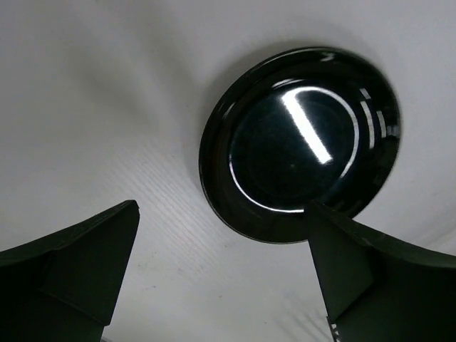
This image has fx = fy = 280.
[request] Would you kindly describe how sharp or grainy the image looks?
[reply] Slightly soft and grainy
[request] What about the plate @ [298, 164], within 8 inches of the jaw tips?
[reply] yes
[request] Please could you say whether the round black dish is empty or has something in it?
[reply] It is empty
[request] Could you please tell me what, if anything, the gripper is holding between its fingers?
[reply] Nothing
